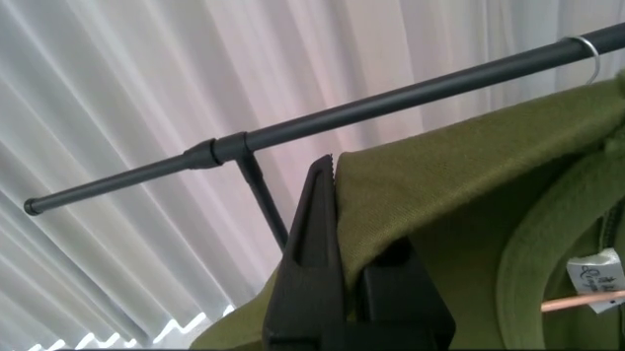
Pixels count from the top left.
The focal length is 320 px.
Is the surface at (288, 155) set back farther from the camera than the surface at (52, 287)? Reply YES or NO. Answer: NO
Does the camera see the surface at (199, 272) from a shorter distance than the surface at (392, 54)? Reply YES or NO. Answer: NO
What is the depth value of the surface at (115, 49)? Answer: about 1.01 metres
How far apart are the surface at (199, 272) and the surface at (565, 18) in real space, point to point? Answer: about 1.63 metres
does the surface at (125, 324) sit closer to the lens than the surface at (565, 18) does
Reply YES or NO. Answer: NO
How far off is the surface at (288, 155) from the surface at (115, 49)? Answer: about 0.66 metres
